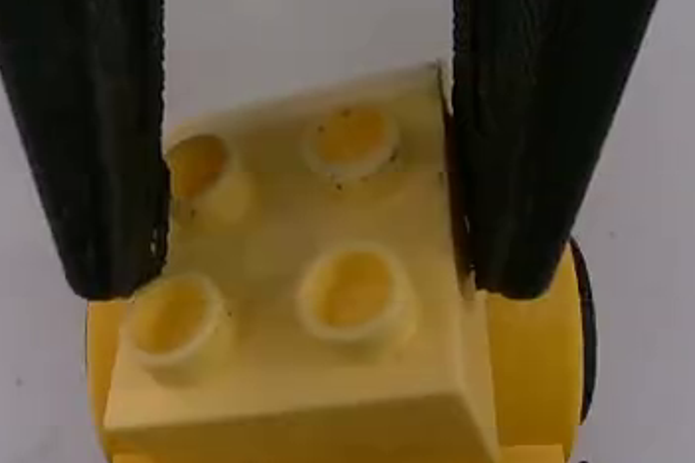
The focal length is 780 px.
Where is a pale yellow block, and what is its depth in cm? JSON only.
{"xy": [266, 394], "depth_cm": 6.8}
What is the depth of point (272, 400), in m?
0.068
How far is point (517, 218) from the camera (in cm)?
6.3
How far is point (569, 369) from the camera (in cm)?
8.6
